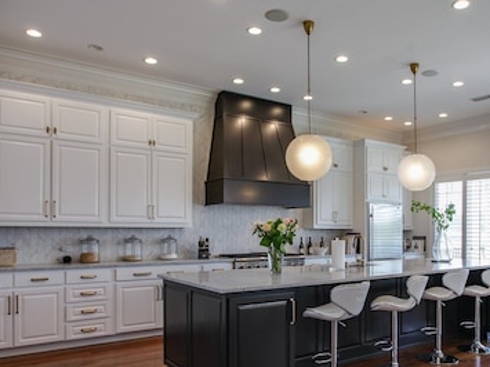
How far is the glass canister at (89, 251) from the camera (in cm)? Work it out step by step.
Endpoints: (89, 235), (89, 263)
Physical size ≈ 33.6 cm
Apparent size = 263 − 235 = 28 px
Focal length ≈ 450 px
Depth = focal length × physical size ÷ apparent size = 450 × 33.6 ÷ 28 = 540.0 cm
